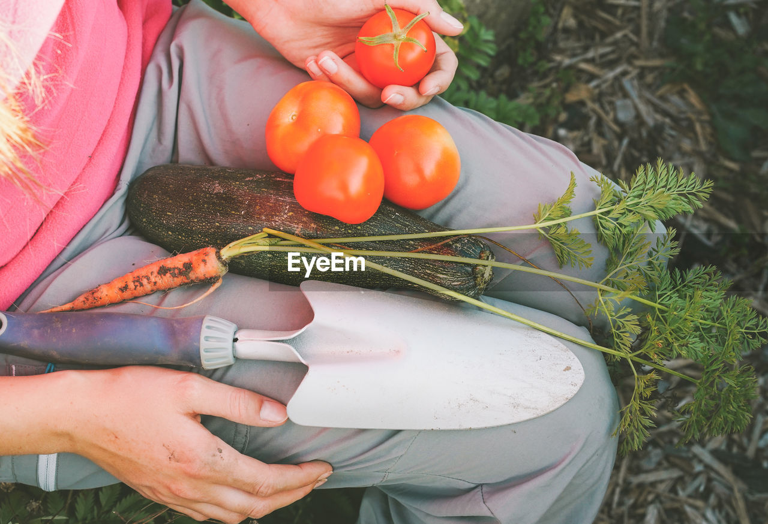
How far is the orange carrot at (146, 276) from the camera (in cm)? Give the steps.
Opposite edges: (44, 311), (227, 270)
Physical size ≈ 10.5 cm
Size in pixels = √((227 - 44)² + (311 - 270)²) = 188 px
Focal length ≈ 1220 px
Distance from the camera = focal length × physical size / size in pixels = 1220 × 10.5 / 188 = 68.1 cm
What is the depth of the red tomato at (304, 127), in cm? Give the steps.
Opposite edges: (267, 153), (356, 104)
Physical size ≈ 5.8 cm
Size in pixels = √((356 - 267)² + (153 - 104)²) = 102 px
Distance from the camera = focal length × physical size / size in pixels = 1220 × 5.8 / 102 = 69.4 cm
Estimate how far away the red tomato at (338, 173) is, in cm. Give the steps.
Opposite edges: (293, 179), (384, 179)
Physical size ≈ 4.9 cm
Size in pixels = 384 - 293 = 91 px
Distance from the camera = focal length × physical size / size in pixels = 1220 × 4.9 / 91 = 65.7 cm
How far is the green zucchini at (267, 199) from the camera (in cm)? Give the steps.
Opposite edges: (129, 189), (490, 281)
Physical size ≈ 21.4 cm
Size in pixels = √((490 - 129)² + (281 - 189)²) = 373 px
Distance from the camera = focal length × physical size / size in pixels = 1220 × 21.4 / 373 = 70.0 cm
